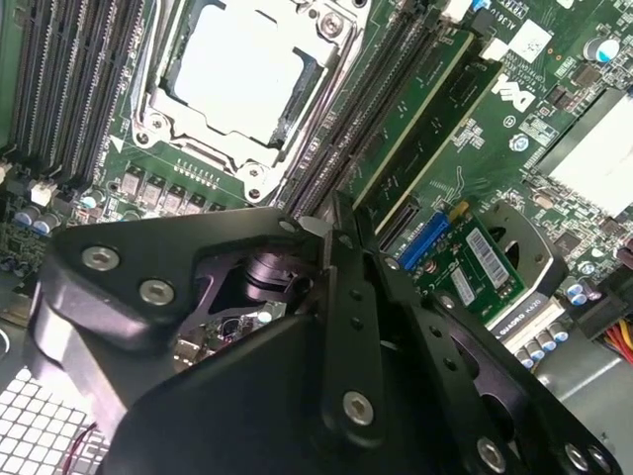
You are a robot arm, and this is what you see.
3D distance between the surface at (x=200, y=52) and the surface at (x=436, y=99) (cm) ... 10
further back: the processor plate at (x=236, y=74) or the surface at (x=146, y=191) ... surface at (x=146, y=191)
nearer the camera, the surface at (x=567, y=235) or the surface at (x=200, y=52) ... surface at (x=200, y=52)
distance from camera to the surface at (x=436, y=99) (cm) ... 16
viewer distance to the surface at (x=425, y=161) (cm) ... 15
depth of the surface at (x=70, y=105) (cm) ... 17
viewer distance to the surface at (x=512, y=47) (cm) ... 16
